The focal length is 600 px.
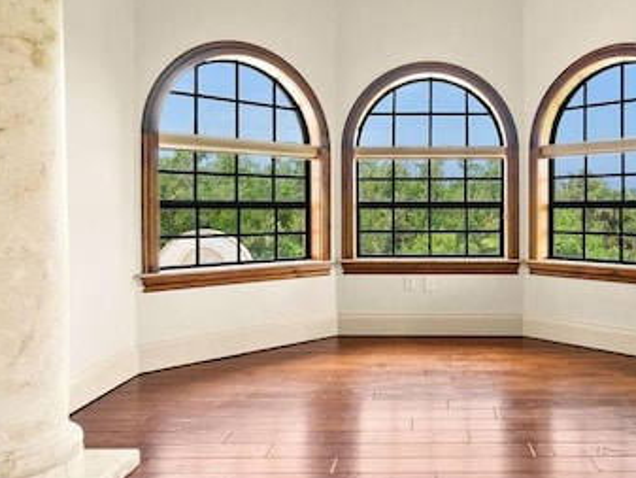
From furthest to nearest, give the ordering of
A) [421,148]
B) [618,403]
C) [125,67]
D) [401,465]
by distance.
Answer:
[421,148], [125,67], [618,403], [401,465]

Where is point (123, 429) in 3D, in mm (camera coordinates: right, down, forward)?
(-979, 991, 3453)

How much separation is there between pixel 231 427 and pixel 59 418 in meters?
0.94

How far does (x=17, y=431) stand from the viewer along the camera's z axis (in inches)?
98.2

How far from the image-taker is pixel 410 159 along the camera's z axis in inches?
209

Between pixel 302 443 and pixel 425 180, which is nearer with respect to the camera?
pixel 302 443

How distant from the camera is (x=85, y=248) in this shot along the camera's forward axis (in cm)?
400

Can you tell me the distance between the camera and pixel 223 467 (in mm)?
2849

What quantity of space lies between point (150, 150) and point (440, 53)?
2456mm

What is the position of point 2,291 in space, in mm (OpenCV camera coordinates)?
(-1104, 184, 2438)

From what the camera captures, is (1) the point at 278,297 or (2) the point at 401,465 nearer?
(2) the point at 401,465

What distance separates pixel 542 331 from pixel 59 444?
3.68 meters

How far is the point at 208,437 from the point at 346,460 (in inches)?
30.6

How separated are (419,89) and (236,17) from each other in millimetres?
1636

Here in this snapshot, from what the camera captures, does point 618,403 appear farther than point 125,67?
No

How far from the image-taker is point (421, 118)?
5.26m

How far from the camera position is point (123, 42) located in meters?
4.32

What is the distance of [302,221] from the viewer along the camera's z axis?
538cm

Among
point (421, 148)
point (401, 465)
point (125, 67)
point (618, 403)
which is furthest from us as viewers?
point (421, 148)

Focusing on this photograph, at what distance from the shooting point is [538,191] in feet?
16.1

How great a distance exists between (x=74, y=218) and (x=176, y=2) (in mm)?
1769

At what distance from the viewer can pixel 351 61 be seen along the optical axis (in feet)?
16.9

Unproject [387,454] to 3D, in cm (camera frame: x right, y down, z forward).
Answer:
(34, 100, 284)
